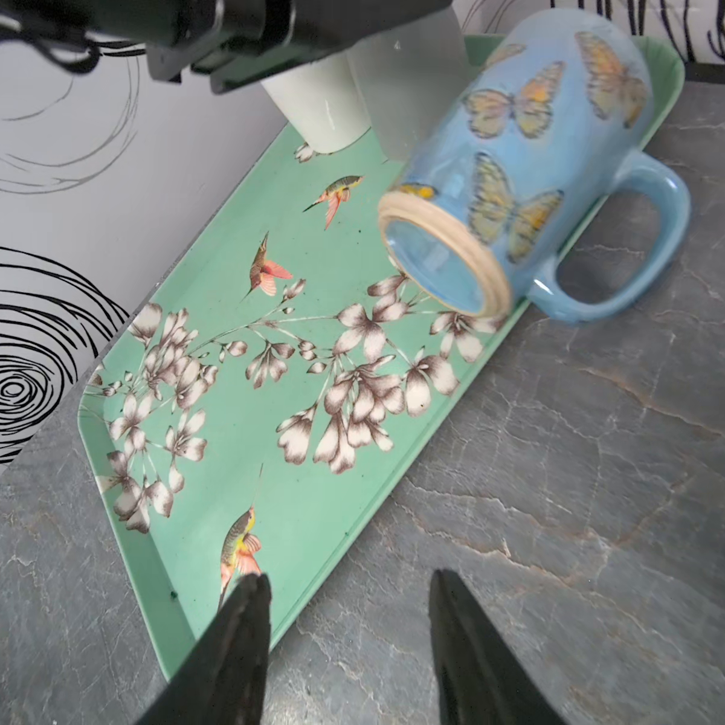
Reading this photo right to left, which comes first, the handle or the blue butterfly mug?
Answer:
the handle
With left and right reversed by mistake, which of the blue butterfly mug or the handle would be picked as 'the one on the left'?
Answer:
the handle
